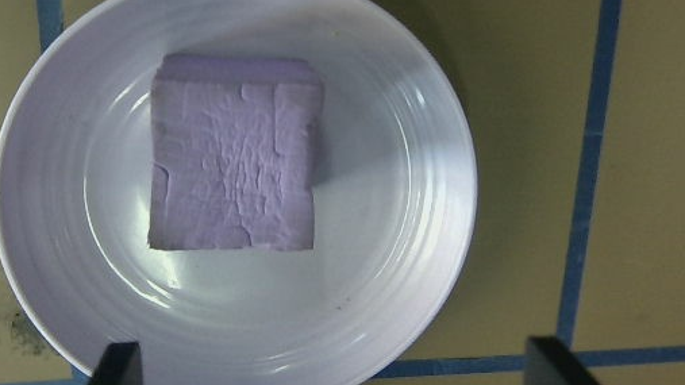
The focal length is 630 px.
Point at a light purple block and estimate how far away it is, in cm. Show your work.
Location: (237, 154)
Endpoints: (235, 249), (237, 59)
Apparent size = sqrt((237 - 235)**2 + (249 - 59)**2) = 190 px
Actual size ~ 7.6 cm
Distance from the camera = focal length * actual size / apparent size = 630 * 7.6 / 190 = 25.2 cm
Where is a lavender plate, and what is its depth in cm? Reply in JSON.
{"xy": [383, 303], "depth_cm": 29.2}
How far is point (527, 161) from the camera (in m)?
0.293
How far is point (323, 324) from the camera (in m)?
0.298
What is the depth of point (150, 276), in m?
0.286
